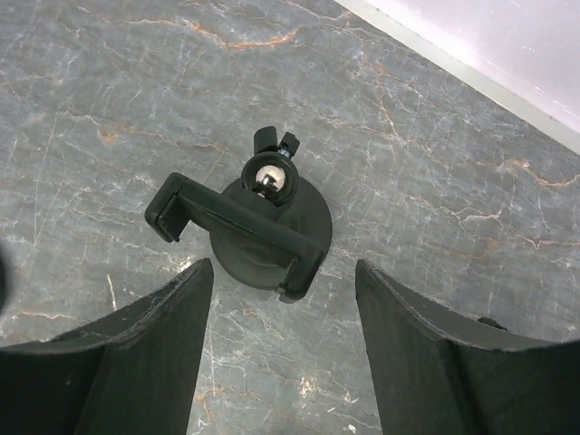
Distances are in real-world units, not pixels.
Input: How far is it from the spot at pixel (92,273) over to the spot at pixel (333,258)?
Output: Estimated: 22 cm.
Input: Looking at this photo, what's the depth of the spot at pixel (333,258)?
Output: I'd say 33 cm.
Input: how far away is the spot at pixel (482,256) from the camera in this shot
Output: Its depth is about 34 cm.
